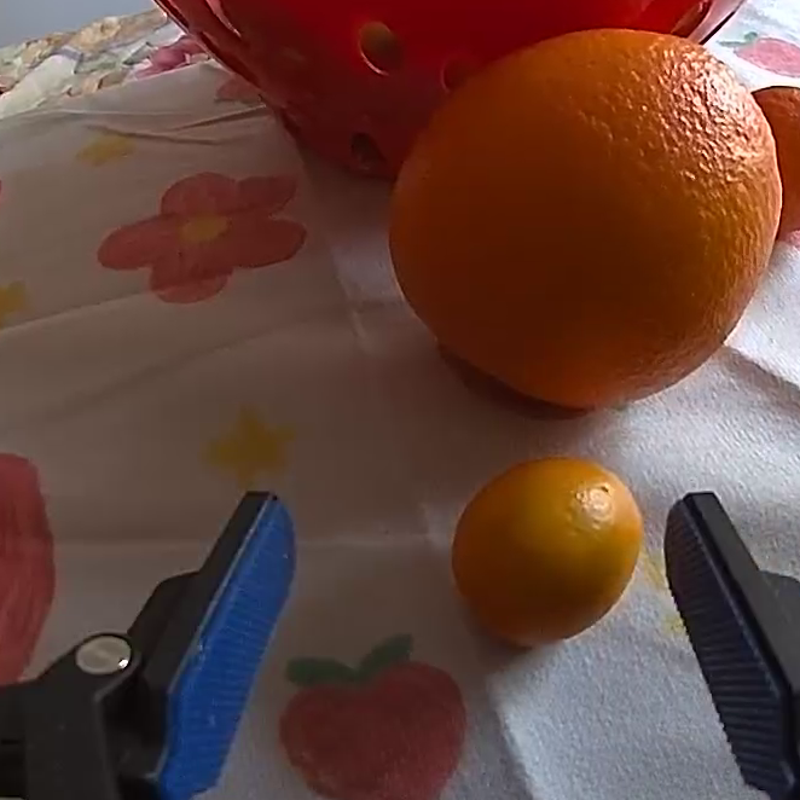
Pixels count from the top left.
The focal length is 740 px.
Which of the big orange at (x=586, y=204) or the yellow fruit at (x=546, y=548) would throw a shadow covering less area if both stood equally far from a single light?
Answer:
the yellow fruit
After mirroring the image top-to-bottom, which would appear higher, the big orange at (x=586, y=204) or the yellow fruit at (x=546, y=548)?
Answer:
the yellow fruit
